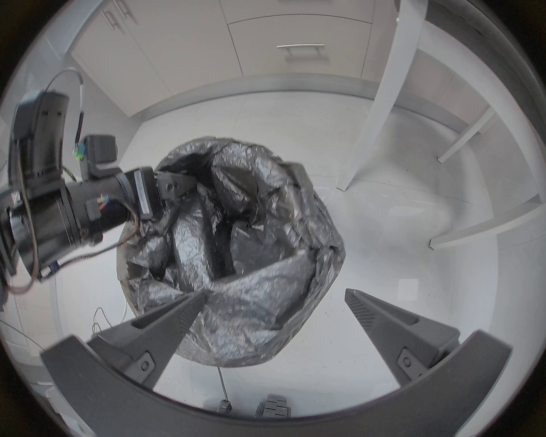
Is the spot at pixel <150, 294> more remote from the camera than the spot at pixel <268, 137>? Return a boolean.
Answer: false
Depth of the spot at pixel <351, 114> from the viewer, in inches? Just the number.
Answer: 17.8
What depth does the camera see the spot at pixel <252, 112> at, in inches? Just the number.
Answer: 20.1
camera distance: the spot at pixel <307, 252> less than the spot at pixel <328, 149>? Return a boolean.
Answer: true
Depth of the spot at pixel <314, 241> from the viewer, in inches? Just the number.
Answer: 4.3
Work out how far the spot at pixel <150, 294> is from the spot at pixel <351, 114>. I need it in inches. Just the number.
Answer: 28.5
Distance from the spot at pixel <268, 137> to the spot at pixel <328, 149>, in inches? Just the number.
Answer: 8.0
